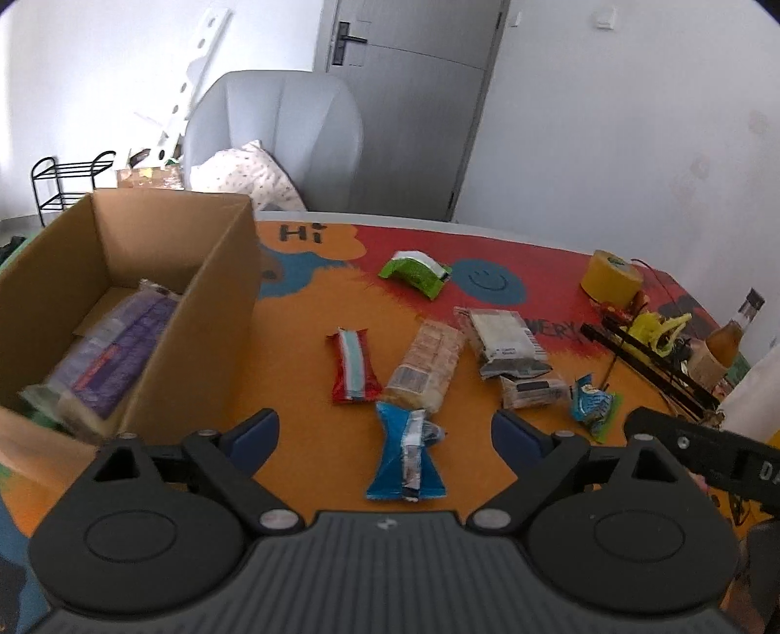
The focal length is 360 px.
Tell me the width of the green packet @ 414,271 in the real world.
=> 37mm.
Need the green packet @ 414,271's length.
=> 63mm.
What's the camera depth reading for the grey armchair?
=> 873mm.
How far is the blue packet @ 406,455 from where the picture was taken?
=> 194mm.
Which is further into the scene, the green packet @ 414,271 or the cardboard box?
=> The green packet.
